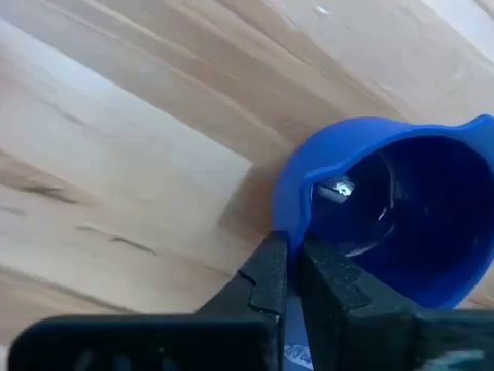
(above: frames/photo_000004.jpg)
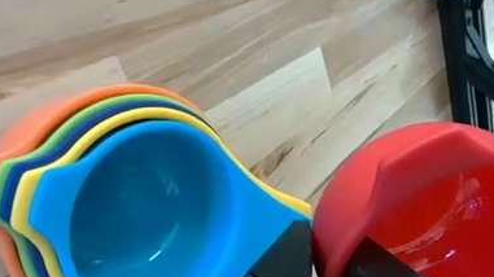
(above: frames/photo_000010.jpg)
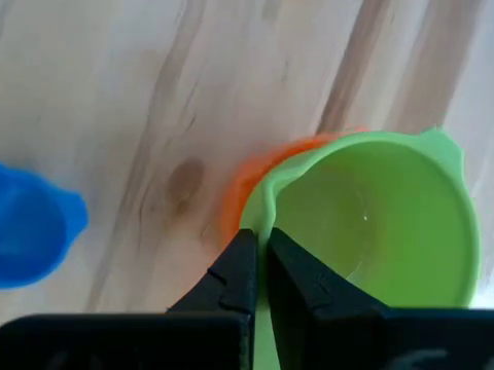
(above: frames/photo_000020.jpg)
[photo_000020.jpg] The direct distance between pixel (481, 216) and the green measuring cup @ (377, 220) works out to one hundred fifty-five millimetres.
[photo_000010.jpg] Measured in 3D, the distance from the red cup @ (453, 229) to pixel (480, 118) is four hundred nine millimetres.
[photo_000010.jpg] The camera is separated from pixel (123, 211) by one hundred fifty-one millimetres.
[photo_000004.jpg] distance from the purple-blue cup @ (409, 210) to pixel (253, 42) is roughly ninety-six millimetres
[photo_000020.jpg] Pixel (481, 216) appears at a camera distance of two hundred fifty-four millimetres.
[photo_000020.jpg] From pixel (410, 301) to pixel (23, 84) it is two hundred five millimetres.
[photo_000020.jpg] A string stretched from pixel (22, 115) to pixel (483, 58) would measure two hundred ninety-six millimetres.
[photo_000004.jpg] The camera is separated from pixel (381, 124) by one hundred seven millimetres.
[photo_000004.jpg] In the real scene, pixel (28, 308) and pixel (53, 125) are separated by eighty-five millimetres, point to point.
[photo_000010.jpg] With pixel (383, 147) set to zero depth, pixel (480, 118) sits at three hundred seventy-one millimetres.
